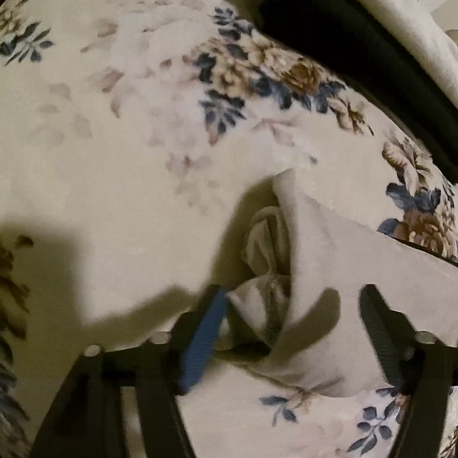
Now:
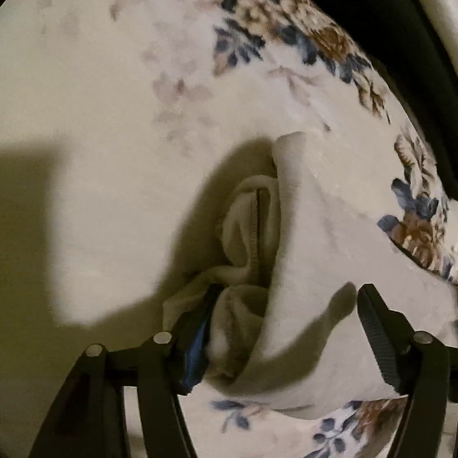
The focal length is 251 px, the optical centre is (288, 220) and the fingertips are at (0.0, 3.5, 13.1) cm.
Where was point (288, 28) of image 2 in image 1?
[260, 81]
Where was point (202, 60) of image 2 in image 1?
[198, 134]
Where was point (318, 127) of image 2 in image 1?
[305, 161]
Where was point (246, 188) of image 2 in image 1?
[258, 218]
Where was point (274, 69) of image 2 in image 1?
[257, 123]
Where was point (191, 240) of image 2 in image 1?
[222, 273]
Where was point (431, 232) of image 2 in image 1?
[437, 223]
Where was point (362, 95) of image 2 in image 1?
[341, 119]
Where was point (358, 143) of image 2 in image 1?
[345, 163]
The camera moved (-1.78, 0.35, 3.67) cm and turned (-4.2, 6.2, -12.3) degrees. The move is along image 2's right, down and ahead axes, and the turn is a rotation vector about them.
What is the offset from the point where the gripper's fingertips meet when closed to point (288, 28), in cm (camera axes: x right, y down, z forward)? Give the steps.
Match in image 1: (260, 81)
Lens distortion: large, but it mostly cancels out here
Without the rotation = (260, 81) rotated by (4.2, -6.2, 12.3) degrees = (265, 48)
Shift in x = 265 − 288 = -23 px
Pixels from centre = 265 − 288 = -23 px
Depth = (focal length × move right − pixels from centre × move ahead) / shift = (251 × (-1.78) − (-23) × 3.67) / (-23) = (-446.78 − (-84.41)) / (-23) = -362.37 / (-23) = 15.8 cm
Right of the camera ≈ 0.0 cm
Down from the camera ≈ -15.3 cm
Offset = (right, down, depth) − fingertips = (0.0, -15.3, 15.8) − (0.0, 3.5, 13.1) = (0.0, -18.8, 2.7) cm
Between the fingers? no
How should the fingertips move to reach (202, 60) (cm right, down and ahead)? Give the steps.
Match in image 1: (198, 134)
Lens distortion: too large to triangulate
Depth ≈ 11.7 cm
Right of the camera ≈ -4.9 cm
Down from the camera ≈ -9.2 cm
Offset = (right, down, depth) − fingertips = (-4.9, -9.2, 11.7) − (0.0, 3.5, 13.1) = (-4.9, -12.7, -1.4) cm
Between the fingers? no
